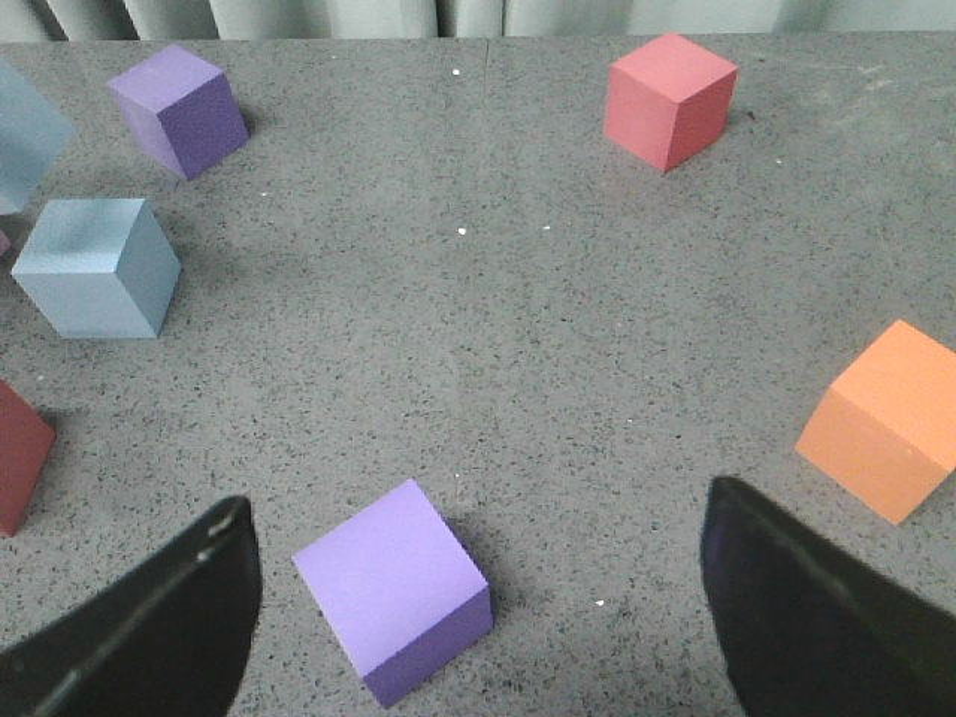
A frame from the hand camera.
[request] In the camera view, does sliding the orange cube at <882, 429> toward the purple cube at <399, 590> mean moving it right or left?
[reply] Left
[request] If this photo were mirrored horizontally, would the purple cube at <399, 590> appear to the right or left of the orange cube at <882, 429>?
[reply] Right
